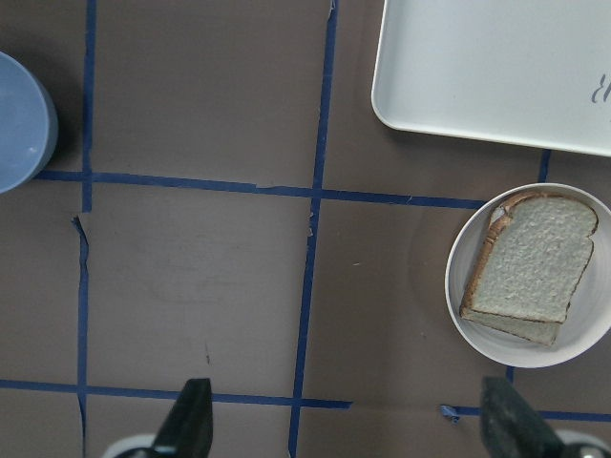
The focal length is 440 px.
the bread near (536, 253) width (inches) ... 4.2
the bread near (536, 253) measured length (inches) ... 6.1
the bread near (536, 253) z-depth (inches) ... 17.4
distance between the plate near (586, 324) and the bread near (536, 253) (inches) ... 4.8
